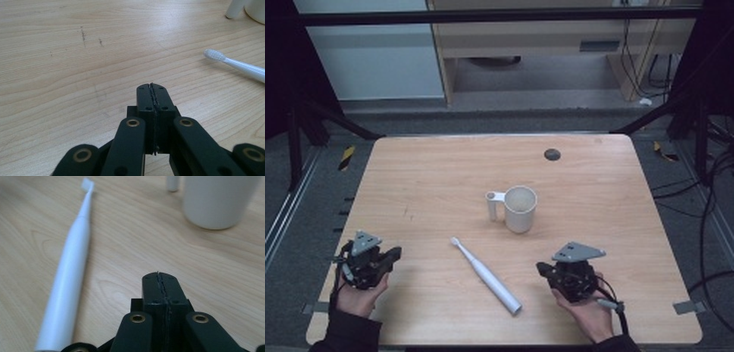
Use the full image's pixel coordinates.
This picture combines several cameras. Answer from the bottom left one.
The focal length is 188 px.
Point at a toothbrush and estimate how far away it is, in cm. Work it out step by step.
Pixel: (68, 283)
Edge pixels: (58, 265), (84, 271)
Size in pixels = √((84 − 58)² + (271 − 265)²) = 27 px
Real size ≈ 2.4 cm
Distance from the camera = focal length × real size ÷ size in pixels = 188 × 2.4 ÷ 27 = 16.7 cm
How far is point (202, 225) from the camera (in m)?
0.206
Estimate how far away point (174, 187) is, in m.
0.243
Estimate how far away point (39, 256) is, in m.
0.209
